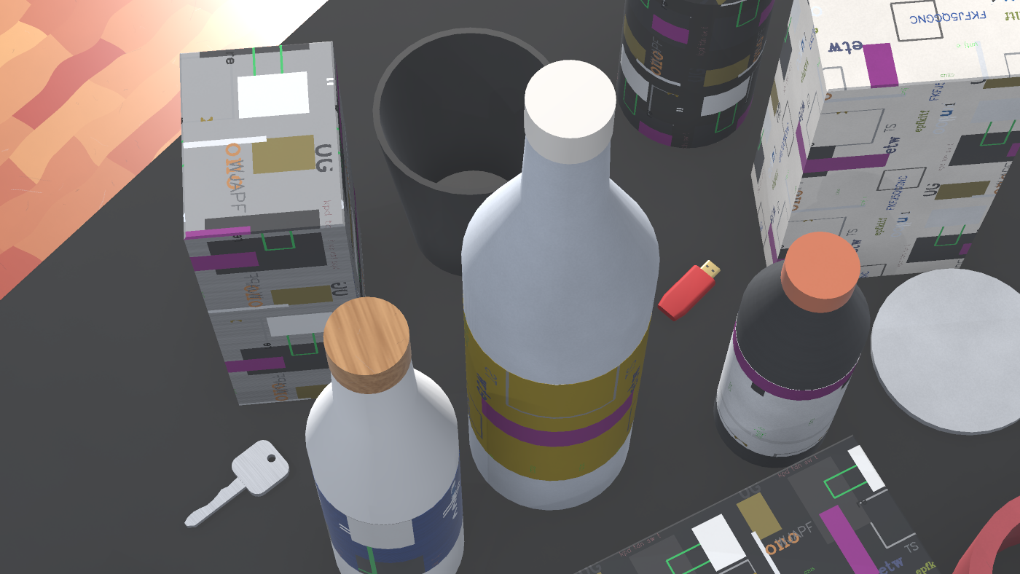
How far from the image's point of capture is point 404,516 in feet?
2.426

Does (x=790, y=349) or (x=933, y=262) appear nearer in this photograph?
(x=790, y=349)

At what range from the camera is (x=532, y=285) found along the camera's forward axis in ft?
2.242

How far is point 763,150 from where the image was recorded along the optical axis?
90.6 centimetres

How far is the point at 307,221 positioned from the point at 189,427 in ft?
0.618

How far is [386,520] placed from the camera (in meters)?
0.740

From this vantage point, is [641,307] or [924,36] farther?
[924,36]

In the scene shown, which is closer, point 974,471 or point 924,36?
point 924,36

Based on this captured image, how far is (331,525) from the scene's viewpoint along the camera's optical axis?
783 mm

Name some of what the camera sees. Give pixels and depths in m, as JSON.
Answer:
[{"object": "box", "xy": [269, 210], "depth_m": 0.740}, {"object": "plug", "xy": [688, 291], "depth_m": 0.911}]

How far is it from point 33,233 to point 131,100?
6.26 inches

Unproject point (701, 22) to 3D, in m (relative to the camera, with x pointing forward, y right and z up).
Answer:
(0.845, 0.086, 0.119)

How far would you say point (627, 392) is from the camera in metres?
0.778

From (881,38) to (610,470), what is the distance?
0.231 m

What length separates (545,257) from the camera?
673 millimetres

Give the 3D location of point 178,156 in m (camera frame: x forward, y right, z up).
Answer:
(0.949, -0.168, 0.066)

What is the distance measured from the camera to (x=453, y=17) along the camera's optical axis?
98.6 centimetres

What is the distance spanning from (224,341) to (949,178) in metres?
0.330
